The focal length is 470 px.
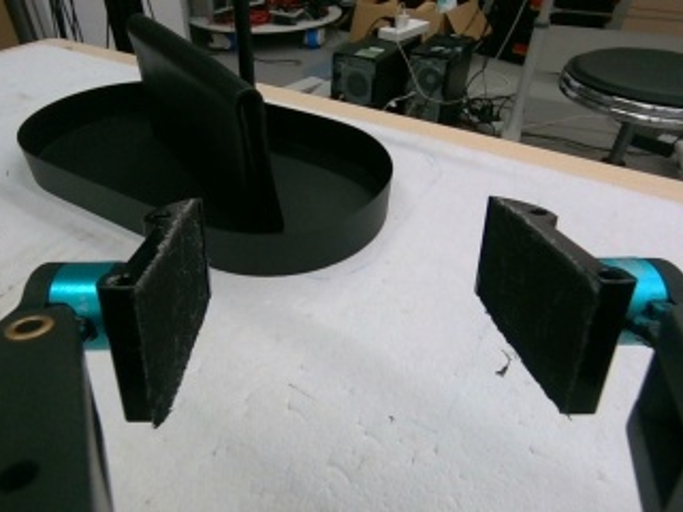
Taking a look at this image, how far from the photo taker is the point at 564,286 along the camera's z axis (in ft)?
0.270

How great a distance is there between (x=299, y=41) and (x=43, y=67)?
2.707 metres

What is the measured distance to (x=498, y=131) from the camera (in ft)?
6.130

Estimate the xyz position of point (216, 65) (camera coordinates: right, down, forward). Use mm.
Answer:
(-67, -103, 245)

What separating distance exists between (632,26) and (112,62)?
1614 millimetres

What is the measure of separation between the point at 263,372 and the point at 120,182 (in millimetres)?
207

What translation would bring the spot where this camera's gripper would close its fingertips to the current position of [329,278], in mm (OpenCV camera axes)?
(-7, 6, 147)

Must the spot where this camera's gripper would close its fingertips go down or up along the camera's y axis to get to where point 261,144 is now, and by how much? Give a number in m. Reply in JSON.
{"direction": "up", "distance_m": 0.065}

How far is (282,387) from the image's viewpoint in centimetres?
20.4

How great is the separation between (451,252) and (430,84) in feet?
4.998

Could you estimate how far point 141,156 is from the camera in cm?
36.1

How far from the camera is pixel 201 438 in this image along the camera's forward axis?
183mm

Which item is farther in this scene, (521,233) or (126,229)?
(126,229)

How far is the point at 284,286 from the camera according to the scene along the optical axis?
0.253 metres

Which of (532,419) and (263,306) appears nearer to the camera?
(532,419)

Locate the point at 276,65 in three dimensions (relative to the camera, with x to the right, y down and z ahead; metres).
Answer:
(-0.369, -1.075, 2.586)

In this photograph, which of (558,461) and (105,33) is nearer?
(558,461)

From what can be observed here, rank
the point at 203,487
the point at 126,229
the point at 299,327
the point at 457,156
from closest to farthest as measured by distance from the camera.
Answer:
the point at 203,487, the point at 299,327, the point at 126,229, the point at 457,156

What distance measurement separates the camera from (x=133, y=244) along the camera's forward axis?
0.275m

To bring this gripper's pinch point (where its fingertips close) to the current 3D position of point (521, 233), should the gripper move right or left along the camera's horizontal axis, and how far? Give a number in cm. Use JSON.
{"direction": "right", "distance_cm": 3.6}

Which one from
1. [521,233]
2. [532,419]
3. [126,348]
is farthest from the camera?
[532,419]

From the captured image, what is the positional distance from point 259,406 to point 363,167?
0.676ft

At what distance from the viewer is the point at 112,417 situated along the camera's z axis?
0.615 feet

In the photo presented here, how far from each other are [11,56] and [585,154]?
180.0cm

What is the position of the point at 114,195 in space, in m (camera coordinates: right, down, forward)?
(-0.138, -0.037, 0.272)

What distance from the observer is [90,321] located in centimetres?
8.0

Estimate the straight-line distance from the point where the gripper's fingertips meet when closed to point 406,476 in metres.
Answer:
0.103
